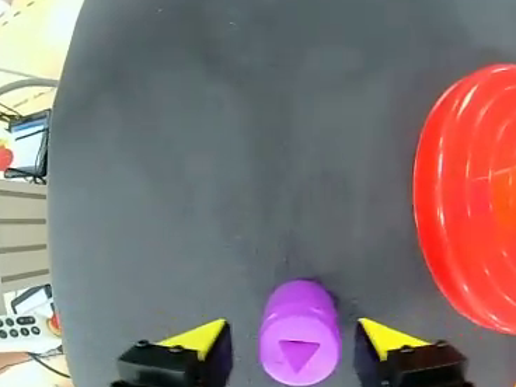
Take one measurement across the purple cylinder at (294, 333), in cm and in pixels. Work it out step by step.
Actual size ≈ 2.8 cm
Endpoints: (258, 333), (340, 333)
Size in the image = 340 - 258 = 82 px
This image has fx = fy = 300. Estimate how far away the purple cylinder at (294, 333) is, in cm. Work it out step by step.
Distance from the camera = focal length * actual size / size in the image = 300 * 2.8 / 82 = 10.2 cm
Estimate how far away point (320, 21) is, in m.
0.15
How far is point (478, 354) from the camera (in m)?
0.14
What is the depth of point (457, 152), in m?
0.13
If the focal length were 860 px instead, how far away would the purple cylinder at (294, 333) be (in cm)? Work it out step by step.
Distance from the camera = focal length * actual size / size in the image = 860 * 2.8 / 82 = 29.4 cm
